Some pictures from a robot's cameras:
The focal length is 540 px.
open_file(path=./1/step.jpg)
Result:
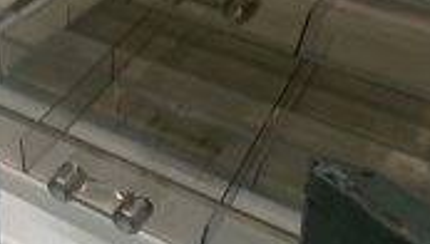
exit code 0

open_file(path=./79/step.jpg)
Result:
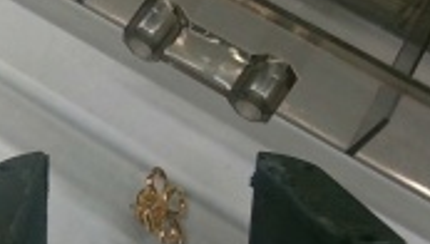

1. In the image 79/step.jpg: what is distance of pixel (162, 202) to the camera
134 mm
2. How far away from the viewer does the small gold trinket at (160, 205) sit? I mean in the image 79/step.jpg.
134 mm
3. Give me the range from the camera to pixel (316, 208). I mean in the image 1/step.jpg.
95 mm
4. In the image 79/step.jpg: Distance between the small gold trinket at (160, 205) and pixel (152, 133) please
27 mm
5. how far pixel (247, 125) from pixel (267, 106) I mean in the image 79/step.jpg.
53 mm
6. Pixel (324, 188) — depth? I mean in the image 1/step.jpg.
93 mm
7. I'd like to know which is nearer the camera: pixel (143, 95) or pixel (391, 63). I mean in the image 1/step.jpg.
pixel (391, 63)
